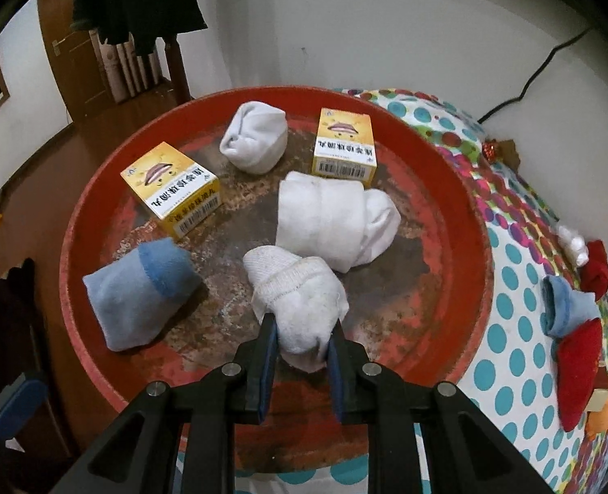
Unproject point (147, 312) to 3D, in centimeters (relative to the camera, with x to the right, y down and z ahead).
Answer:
(-8.2, 3.4, 11.0)

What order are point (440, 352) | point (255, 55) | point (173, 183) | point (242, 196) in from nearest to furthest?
point (440, 352), point (173, 183), point (242, 196), point (255, 55)

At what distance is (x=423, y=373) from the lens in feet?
0.383

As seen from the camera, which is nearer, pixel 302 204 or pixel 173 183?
pixel 302 204

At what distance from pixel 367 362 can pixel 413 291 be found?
9.8 cm

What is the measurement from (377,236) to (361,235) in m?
0.016

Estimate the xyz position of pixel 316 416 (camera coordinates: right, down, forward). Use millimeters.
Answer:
(7, 95, 117)

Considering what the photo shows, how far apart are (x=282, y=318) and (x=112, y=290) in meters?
0.089

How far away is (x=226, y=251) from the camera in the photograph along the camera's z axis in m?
0.171

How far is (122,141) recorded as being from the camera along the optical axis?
1.241 metres

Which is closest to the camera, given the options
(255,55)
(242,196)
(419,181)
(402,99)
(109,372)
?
(109,372)

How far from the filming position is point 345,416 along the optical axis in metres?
0.063

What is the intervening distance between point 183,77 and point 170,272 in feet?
3.141

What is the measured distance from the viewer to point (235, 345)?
0.138 metres

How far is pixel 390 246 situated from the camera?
18.3 centimetres

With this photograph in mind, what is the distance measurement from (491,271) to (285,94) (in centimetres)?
26.6

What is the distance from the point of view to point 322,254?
0.474 feet

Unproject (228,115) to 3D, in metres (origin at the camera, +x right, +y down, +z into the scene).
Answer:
(-0.086, -0.152, 0.251)

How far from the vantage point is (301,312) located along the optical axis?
0.107 meters

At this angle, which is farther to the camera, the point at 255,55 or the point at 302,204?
the point at 255,55

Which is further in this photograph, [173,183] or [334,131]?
[334,131]

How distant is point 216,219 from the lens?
7.30 inches

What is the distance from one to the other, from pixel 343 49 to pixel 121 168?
491mm
